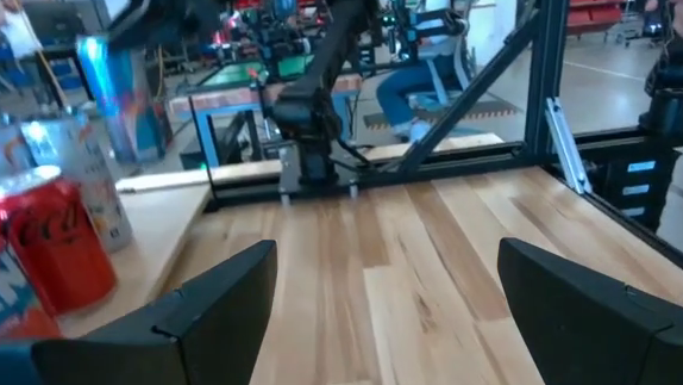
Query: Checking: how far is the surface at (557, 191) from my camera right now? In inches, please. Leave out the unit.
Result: 21.4
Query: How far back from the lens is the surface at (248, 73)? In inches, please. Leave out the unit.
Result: 74.6
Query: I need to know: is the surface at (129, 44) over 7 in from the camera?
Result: yes
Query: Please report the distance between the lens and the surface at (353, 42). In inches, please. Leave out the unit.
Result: 25.8
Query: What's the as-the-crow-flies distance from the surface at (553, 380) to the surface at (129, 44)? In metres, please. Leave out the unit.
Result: 0.433
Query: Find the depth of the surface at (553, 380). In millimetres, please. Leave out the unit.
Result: 81
